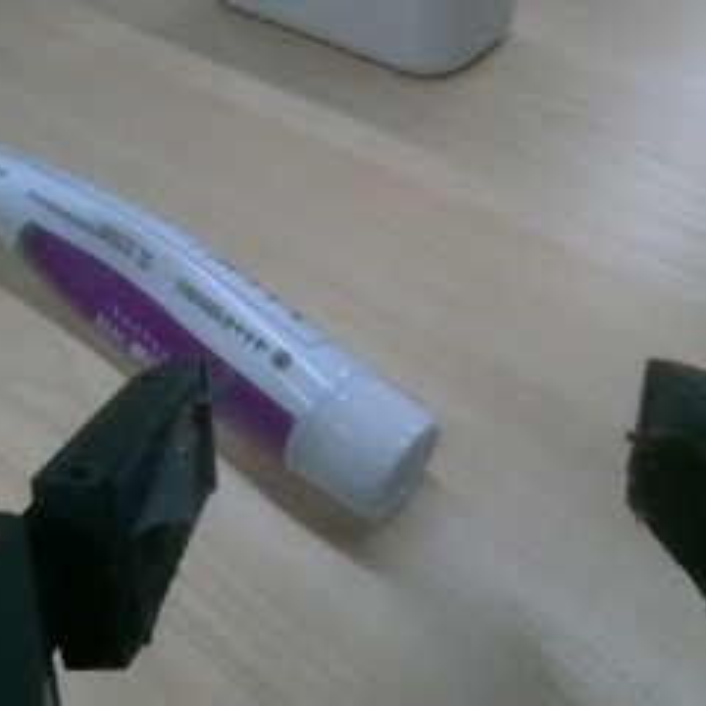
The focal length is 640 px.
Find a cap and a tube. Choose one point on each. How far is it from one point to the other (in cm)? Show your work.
Cap: pixel (372, 436), depth ~ 13.2 cm
Tube: pixel (160, 292), depth ~ 15.9 cm
Gap in the image plane ~ 6.1 cm
Depth gap = 15.9 - 13.2 = 2.7 cm
Distance = sqrt(gap in the image plane**2 + depth gap**2) = sqrt(6.1**2 + 2.7**2) = 6.7 cm
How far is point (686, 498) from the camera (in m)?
0.087
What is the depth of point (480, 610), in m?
0.138
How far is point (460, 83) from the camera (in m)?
0.263
